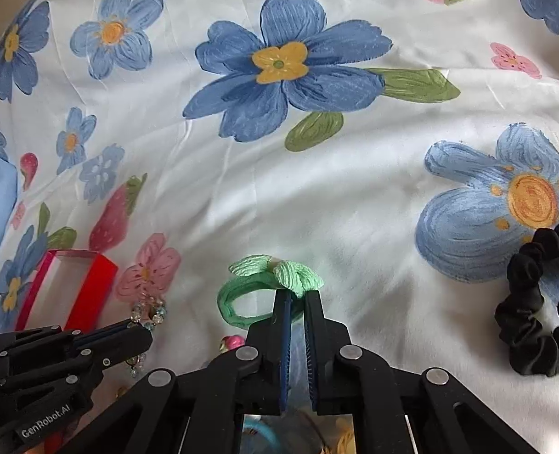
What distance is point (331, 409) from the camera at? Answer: About 62 mm.
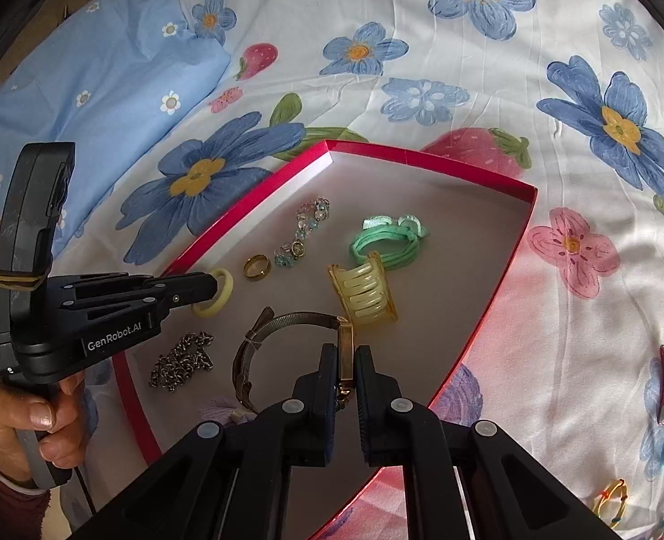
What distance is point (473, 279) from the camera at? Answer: About 145 mm.
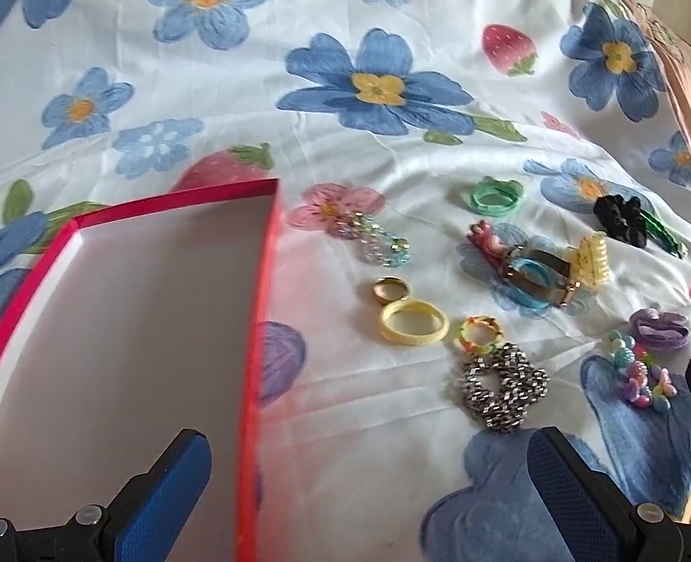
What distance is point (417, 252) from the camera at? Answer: About 299 mm.
